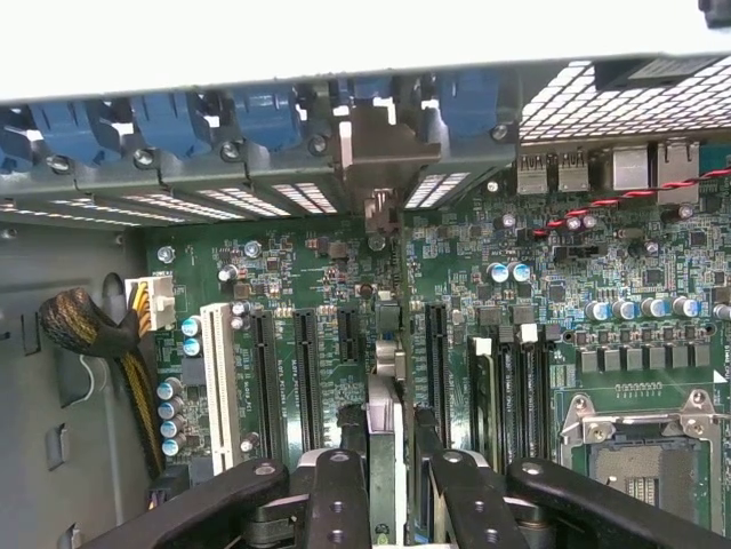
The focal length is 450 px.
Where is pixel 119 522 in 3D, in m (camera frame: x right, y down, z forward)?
(-0.107, 0.106, 0.194)

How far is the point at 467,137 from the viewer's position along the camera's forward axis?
10.0 centimetres

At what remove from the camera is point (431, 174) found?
0.12 meters

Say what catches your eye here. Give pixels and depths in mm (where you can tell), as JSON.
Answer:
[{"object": "blue latches", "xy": [183, 120], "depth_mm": 91}, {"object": "CPU socket", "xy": [640, 458], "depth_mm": 212}, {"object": "gpu", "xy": [387, 395]}]

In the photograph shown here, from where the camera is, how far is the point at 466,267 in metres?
0.21

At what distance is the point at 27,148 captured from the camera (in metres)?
0.10

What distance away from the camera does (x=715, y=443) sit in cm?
21.2

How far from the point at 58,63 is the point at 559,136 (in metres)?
0.16

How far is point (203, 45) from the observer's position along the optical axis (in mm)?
62

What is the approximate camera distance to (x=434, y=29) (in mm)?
61

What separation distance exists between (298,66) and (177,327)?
0.600ft

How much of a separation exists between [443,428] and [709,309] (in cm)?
13.8

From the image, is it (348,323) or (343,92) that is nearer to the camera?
(343,92)

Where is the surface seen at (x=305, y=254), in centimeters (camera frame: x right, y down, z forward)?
(-2.8, -1.2, 21.4)

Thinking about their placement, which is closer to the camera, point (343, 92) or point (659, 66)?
point (659, 66)

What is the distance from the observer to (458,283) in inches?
8.37

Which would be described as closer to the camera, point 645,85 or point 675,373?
point 645,85

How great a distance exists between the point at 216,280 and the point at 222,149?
0.406 feet
